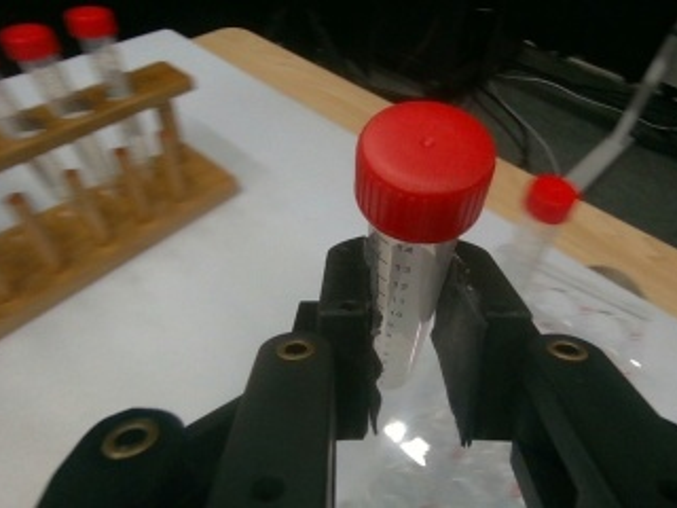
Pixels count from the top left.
> Is distance camera to the red-capped tube at <419, 236> smaller than 3 inches? Reply YES or NO.
YES.
> the depth at point <132, 388>? Give it in inches.
About 10.2 inches.
> Depth estimate for point <570, 451>, please. Give it in inches.
About 2.1 inches.
> Estimate the distance between the camera and point <132, 250>. Give it in inches.
About 12.4 inches.
> How far away does point <339, 223> sit from the point where this was shot? Give it in inches.
About 13.8 inches.
> closer to camera: point <130, 161> or point <204, 22>?
Point <130, 161>.
